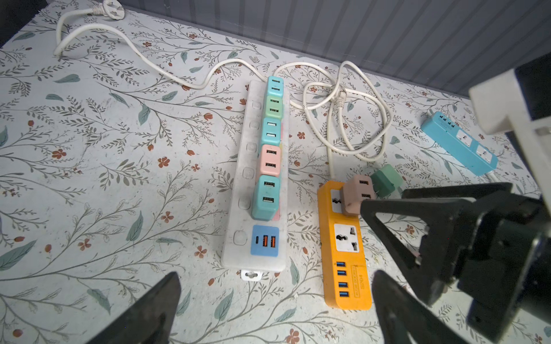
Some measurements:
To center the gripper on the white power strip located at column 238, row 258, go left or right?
Going by the photo, left.
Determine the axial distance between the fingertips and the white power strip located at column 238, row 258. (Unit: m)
Close to 0.096 metres.
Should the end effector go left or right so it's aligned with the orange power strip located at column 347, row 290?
It's right for the orange power strip located at column 347, row 290.
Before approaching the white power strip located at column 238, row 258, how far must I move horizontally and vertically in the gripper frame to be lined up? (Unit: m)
The in-plane displacement from the gripper axis to the white power strip located at column 238, row 258 amounts to 0.043 metres to the left and 0.098 metres down.
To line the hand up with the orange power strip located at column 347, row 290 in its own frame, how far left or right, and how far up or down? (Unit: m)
The sideways and vertical offset from the gripper's axis to the orange power strip located at column 347, row 290 is 0.089 metres to the right and 0.141 metres down.
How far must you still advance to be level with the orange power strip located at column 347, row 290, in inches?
Something like 3.4 inches.
